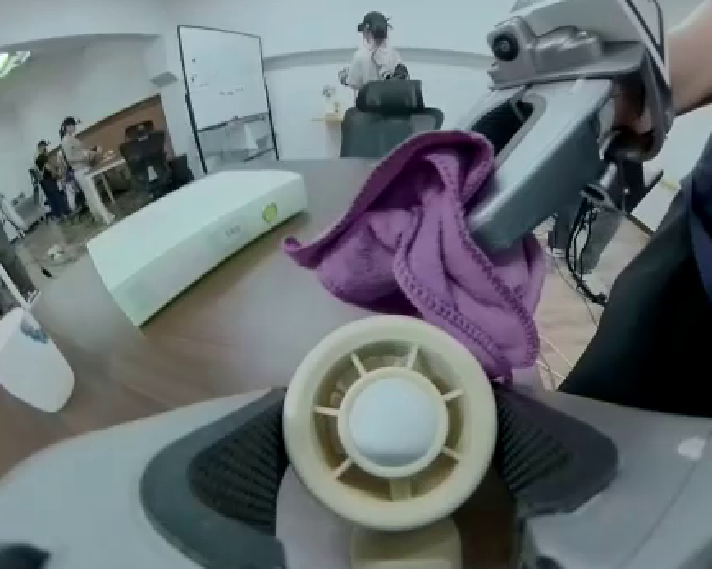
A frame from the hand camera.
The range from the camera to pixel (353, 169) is 0.62 metres.
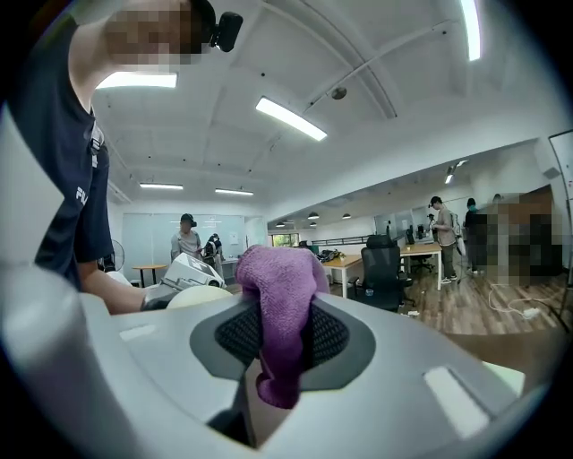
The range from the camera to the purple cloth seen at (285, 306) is 0.08 metres.
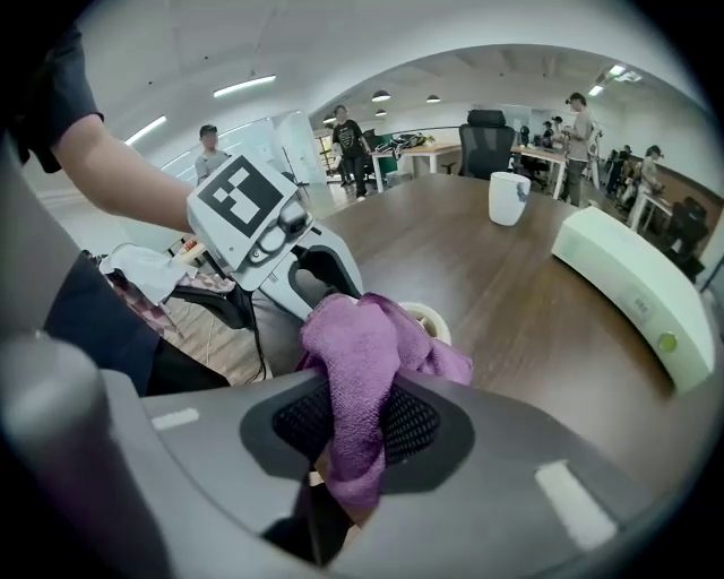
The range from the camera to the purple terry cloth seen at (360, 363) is 0.08 metres.
